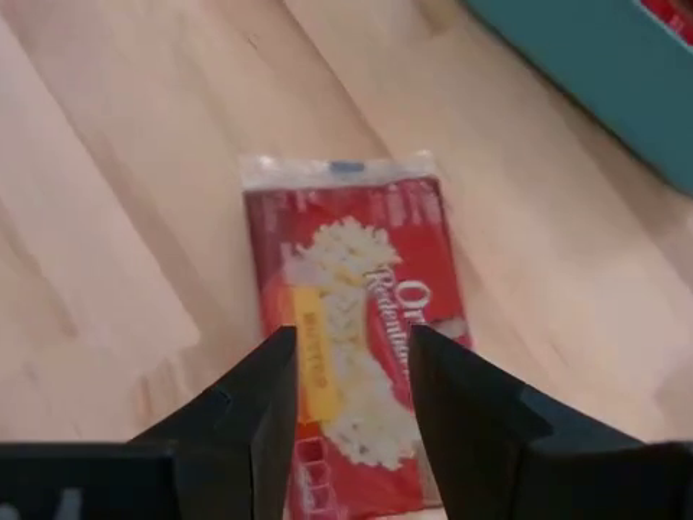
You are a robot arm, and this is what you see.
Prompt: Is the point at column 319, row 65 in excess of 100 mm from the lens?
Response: Yes.

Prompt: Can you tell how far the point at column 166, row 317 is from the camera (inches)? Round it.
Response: Maybe 8 in.

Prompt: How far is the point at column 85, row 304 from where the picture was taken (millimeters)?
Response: Maybe 207 mm.

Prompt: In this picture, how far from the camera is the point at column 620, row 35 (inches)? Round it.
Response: Roughly 9 in.

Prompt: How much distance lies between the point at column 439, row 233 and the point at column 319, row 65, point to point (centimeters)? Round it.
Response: About 12 cm apart.

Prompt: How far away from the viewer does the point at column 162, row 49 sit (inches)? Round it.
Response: It's 10 in away.

